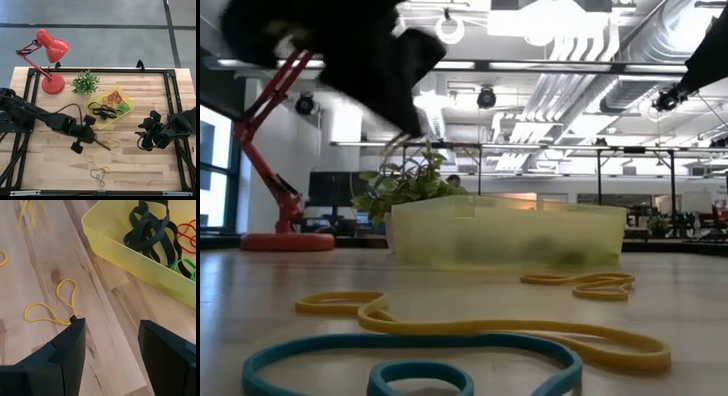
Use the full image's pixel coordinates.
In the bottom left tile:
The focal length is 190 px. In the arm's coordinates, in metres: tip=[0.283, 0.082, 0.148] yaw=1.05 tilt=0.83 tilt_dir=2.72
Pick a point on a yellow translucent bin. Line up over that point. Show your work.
Yellow translucent bin: at (104, 239)
Going straight down, the gripper lands at: (118, 359)
Offset right in the picture ≈ -0.010 m
Offset up in the picture ≈ 0.159 m
Picture right, in the arm's axes = (cos(yaw), sin(yaw)) = (cos(1.05), sin(1.05)) = (0.498, 0.867)
Picture up, in the arm's axes = (-sin(yaw), cos(yaw)) = (-0.867, 0.498)
Move = offset right × picture right + offset up × picture up = -0.010 × (0.498, 0.867) + 0.159 × (-0.867, 0.498) = (-0.143, 0.071) m
New position = tip + move = (0.283, 0.082) + (-0.143, 0.071) = (0.140, 0.153) m
Length of the move = √((-0.143)² + 0.071²) = 0.160 m
Lined up before the move (within 0.02 m)? 0.160 ≥ 0.02, so no
